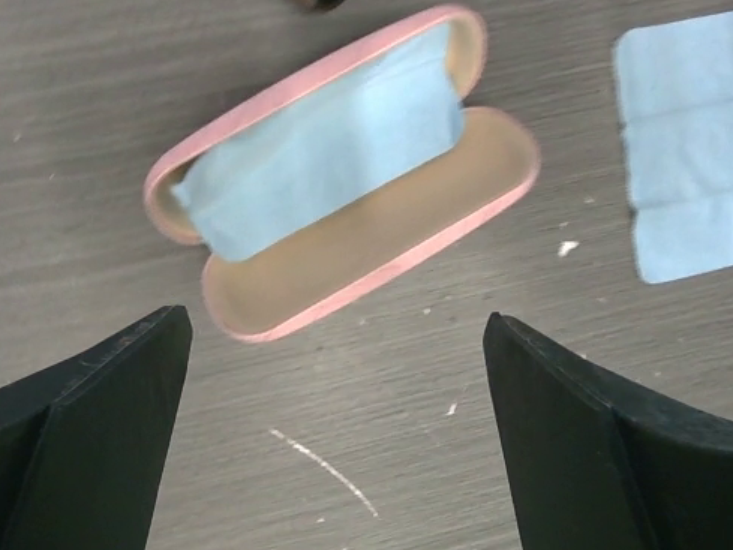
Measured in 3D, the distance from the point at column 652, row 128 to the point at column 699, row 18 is 6.0 cm.
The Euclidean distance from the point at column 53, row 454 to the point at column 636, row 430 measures 7.7 cm.
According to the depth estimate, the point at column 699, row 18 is 30.5 cm from the camera.
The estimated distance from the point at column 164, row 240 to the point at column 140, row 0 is 10.9 cm.
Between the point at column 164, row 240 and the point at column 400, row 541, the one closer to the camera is the point at column 164, row 240.
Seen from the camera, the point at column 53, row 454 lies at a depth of 7.9 cm.
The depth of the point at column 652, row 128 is 31.2 cm.
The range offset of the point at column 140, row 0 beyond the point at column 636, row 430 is 17.6 cm.
